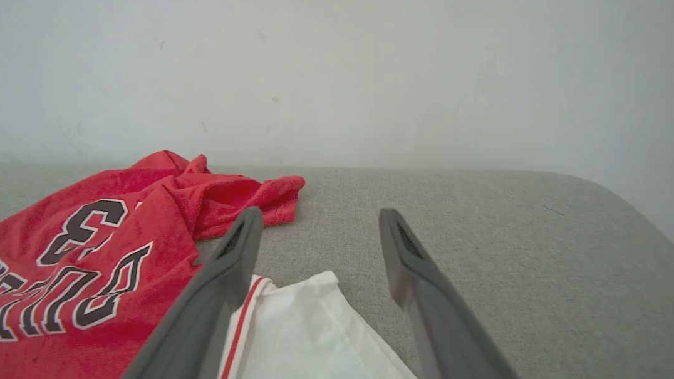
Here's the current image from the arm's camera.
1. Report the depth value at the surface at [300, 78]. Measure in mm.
437
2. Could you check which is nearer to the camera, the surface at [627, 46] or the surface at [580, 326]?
surface at [580, 326]
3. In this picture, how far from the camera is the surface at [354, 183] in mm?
352
